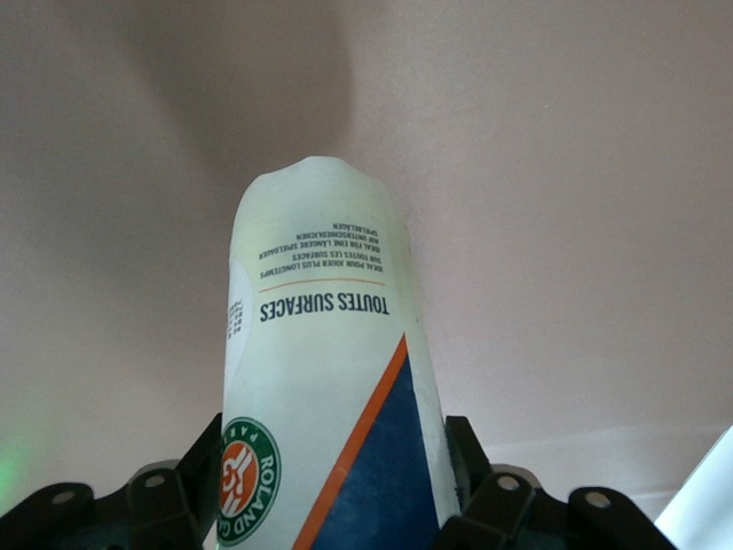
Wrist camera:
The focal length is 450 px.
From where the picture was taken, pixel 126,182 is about 268 mm away.
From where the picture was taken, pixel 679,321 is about 402 mm away.
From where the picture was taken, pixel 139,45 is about 219 mm away.
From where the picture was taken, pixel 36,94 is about 230 mm away.
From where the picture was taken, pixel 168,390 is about 413 mm away.
